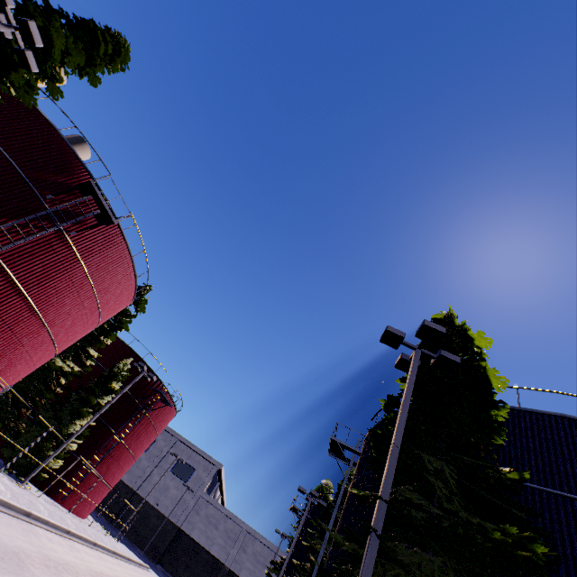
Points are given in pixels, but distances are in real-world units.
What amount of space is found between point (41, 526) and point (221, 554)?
145 ft

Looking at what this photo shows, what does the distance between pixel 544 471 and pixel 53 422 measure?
30.4 meters

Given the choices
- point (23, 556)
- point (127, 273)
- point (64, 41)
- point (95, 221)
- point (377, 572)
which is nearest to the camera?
point (377, 572)

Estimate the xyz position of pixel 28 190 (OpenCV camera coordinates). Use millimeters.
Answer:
(-13199, -4964, 14641)

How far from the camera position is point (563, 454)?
32.8 ft

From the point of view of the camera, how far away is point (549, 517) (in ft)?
29.0

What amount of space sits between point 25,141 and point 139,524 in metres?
57.8

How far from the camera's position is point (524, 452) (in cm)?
1048

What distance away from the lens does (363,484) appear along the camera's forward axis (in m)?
14.3

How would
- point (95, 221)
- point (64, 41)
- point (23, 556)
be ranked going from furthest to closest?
point (95, 221)
point (64, 41)
point (23, 556)

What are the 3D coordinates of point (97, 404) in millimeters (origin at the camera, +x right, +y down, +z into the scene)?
(-16709, 10152, 25281)

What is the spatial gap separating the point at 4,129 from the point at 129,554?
46.5 metres

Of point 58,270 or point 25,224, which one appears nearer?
point 25,224

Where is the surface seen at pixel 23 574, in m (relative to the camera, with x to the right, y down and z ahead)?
(-7.78, 8.42, 8.48)

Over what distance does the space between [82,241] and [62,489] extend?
22723 millimetres

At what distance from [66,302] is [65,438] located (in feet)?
41.9

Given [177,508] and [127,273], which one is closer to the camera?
[127,273]

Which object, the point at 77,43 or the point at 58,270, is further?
the point at 58,270

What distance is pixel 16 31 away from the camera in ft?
33.8

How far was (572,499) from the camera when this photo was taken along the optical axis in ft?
29.5

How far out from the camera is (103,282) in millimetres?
18859

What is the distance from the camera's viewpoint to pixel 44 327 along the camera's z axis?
16.7 meters

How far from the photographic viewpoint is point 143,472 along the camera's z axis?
52719mm
